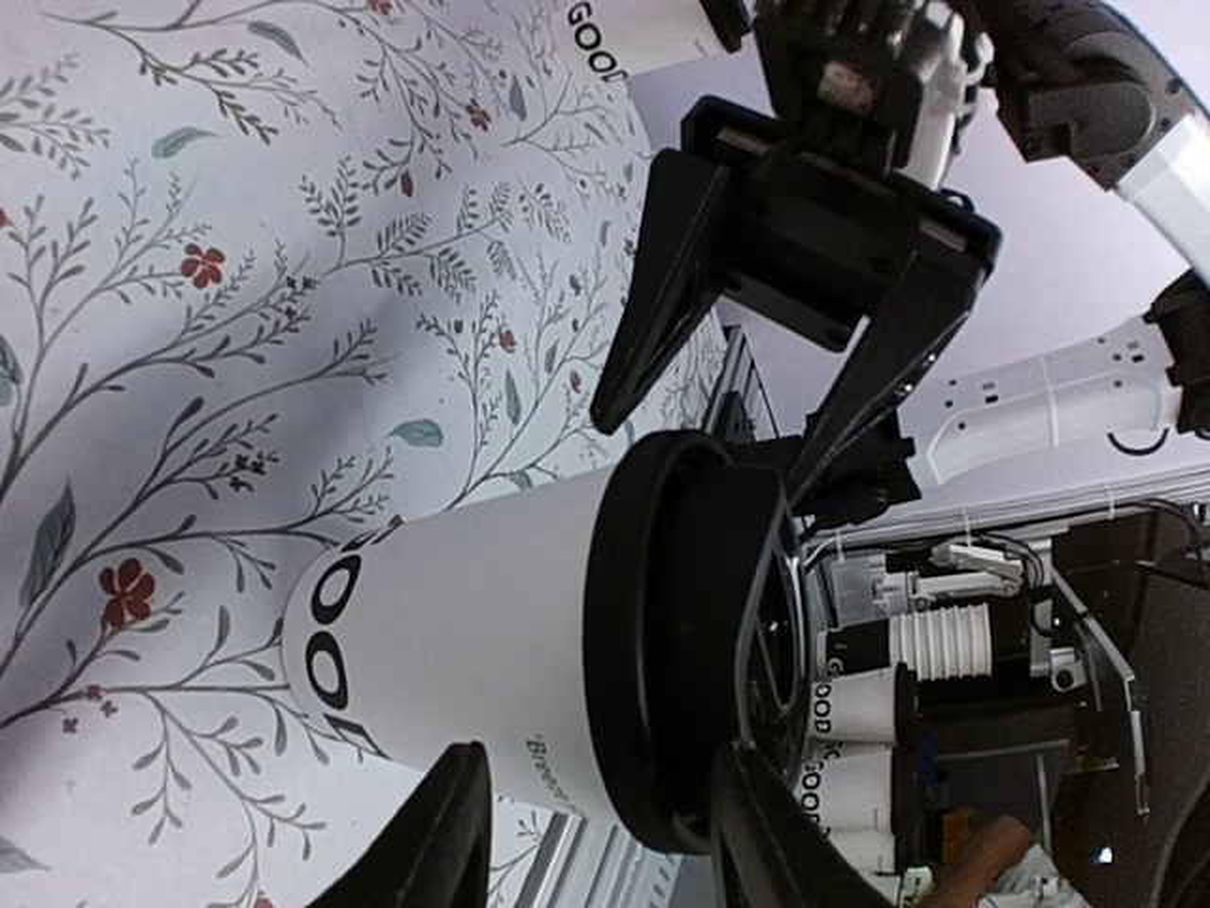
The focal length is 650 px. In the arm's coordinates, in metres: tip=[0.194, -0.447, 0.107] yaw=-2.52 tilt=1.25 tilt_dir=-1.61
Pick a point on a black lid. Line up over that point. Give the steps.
Black lid: at (691, 576)
Where the gripper would land: (602, 771)
Gap right in the picture ≈ 0.002 m
Gap up in the picture ≈ 0.032 m
Picture right, in the arm's axes = (cos(yaw), sin(yaw)) = (cos(-2.52), sin(-2.52)) = (-0.813, -0.582)
Picture up, in the arm's axes = (-sin(yaw), cos(yaw)) = (0.582, -0.813)
Move = gap right × picture right + gap up × picture up = 0.002 × (-0.813, -0.582) + 0.032 × (0.582, -0.813) = (0.017, -0.027) m
New position = tip + move = (0.194, -0.447) + (0.017, -0.027) = (0.211, -0.474) m
Length of the move = √(0.017² + (-0.027)²) = 0.032 m
Lined up before moving (within 0.02 m)? 0.032 ≥ 0.02, so no
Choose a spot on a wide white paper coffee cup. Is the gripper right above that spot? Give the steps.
Wide white paper coffee cup: at (607, 38)
Where the gripper would land: (602, 771)
Gap right in the picture ≈ 0.111 m
Gap up in the picture ≈ 0.398 m
Picture right, in the arm's axes = (cos(yaw), sin(yaw)) = (cos(-2.52), sin(-2.52)) = (-0.813, -0.582)
Picture up, in the arm's axes = (-sin(yaw), cos(yaw)) = (0.582, -0.813)
Move = gap right × picture right + gap up × picture up = 0.111 × (-0.813, -0.582) + 0.398 × (0.582, -0.813) = (0.141, -0.388) m
New position = tip + move = (0.194, -0.447) + (0.141, -0.388) = (0.335, -0.835) m
Length of the move = √(0.141² + (-0.388)²) = 0.413 m
Lined up (within 0.02 m)? 0.413 ≥ 0.02, so no
